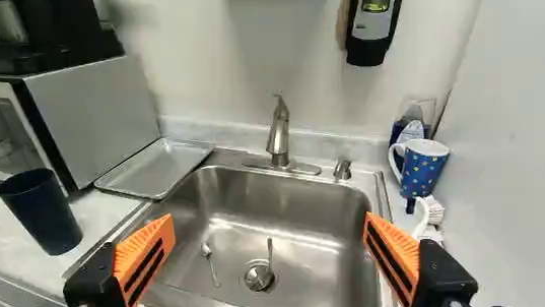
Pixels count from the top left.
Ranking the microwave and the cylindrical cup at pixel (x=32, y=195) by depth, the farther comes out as the microwave.
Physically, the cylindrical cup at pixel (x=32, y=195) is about 17.6 cm in length.
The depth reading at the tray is 72.4 cm.
